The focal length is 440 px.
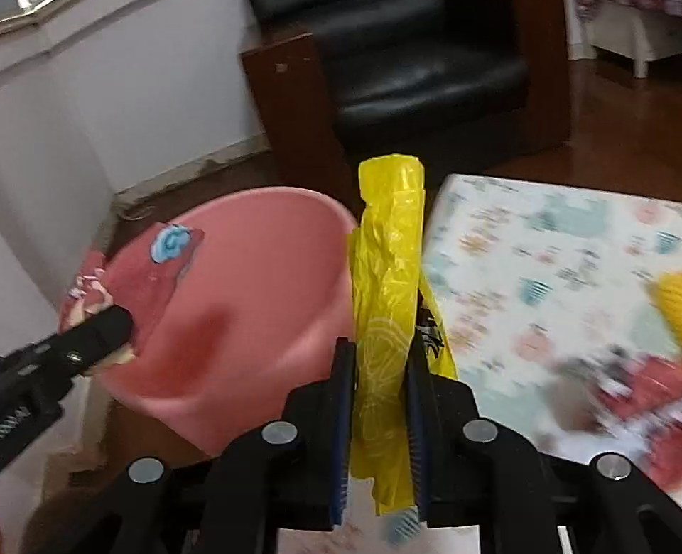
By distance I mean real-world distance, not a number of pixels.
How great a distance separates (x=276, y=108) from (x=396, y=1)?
0.685 metres

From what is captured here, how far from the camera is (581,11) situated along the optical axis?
159.1cm

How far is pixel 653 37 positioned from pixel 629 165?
3.049 ft

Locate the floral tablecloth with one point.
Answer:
(589,251)

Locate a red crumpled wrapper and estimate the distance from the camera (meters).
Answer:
(653,393), 0.149 meters

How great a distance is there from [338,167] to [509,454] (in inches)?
43.06

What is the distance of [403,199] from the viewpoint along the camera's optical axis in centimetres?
11.6

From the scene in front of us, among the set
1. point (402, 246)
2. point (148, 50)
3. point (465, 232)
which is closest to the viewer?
point (402, 246)

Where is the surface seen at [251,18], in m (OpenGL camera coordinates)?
(-0.366, 0.985, -1.457)

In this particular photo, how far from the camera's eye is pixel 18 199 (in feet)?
3.582

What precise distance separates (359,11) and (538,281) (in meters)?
1.336

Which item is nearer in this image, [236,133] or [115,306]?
[115,306]

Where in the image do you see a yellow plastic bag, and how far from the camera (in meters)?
(386,280), 0.111 meters

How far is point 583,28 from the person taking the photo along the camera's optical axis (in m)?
1.671

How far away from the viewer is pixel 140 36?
1.398 m

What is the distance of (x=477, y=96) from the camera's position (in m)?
1.036

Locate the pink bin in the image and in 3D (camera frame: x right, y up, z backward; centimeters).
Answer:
[248,294], at (-9.4, -1.8, -43.8)

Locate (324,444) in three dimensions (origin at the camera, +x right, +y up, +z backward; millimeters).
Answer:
(-4, -32, -80)

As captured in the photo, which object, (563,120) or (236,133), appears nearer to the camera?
(563,120)

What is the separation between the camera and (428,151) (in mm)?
1134

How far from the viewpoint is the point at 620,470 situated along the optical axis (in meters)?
0.063
